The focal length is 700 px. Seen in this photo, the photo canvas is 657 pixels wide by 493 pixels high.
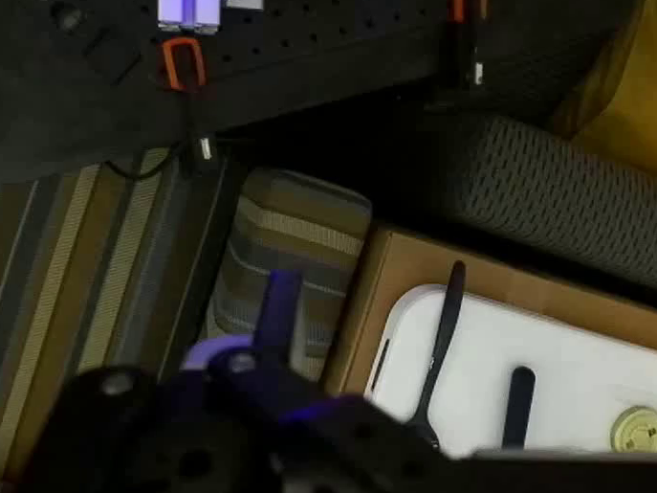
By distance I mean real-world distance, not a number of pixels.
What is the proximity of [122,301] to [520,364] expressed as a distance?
50.4 centimetres

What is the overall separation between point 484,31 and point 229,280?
0.378 meters

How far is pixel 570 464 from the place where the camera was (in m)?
0.095

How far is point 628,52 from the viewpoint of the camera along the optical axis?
859mm

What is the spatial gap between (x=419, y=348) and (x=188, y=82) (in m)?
0.350

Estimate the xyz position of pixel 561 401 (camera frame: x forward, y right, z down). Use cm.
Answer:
(74.9, 25.1, 16.7)

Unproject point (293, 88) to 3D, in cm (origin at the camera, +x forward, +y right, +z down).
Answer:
(60.5, -3.0, -13.7)

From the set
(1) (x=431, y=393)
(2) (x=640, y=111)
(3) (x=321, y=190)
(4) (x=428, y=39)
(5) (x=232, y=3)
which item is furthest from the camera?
(2) (x=640, y=111)

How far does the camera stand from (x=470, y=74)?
2.009 ft

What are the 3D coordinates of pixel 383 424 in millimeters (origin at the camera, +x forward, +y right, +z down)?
(93, 7, 23)

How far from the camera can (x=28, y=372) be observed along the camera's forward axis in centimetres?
90.9

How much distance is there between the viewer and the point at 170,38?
572 mm

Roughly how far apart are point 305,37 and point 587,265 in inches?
17.43

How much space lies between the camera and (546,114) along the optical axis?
3.206 feet

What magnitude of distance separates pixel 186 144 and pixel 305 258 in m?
0.217

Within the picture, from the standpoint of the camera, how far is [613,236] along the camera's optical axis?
79.2cm

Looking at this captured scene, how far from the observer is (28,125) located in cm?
57.8

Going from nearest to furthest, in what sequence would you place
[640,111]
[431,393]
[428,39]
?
[428,39]
[431,393]
[640,111]

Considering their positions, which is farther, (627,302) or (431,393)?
(627,302)

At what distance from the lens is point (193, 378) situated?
0.387ft

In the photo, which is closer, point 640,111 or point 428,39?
point 428,39

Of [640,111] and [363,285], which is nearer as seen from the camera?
[363,285]

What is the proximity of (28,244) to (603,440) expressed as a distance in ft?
2.351
